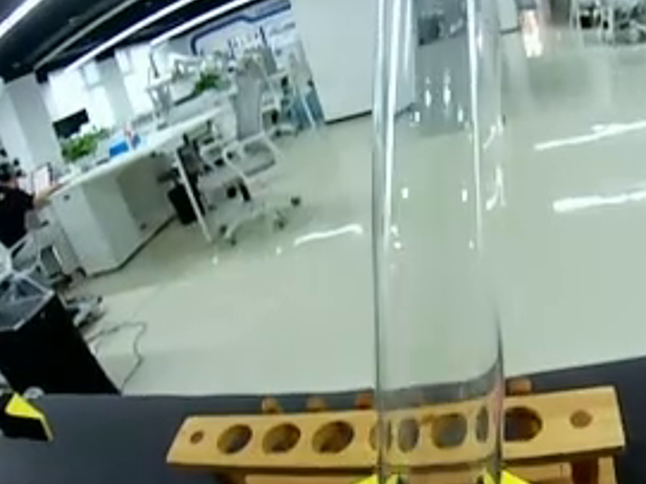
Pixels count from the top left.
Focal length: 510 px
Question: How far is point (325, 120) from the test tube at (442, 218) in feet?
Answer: 17.1

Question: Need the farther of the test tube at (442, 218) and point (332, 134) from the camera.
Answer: point (332, 134)

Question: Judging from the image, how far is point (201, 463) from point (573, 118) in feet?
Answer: 11.9

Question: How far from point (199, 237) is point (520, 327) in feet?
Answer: 8.0

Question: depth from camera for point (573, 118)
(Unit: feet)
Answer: 10.5

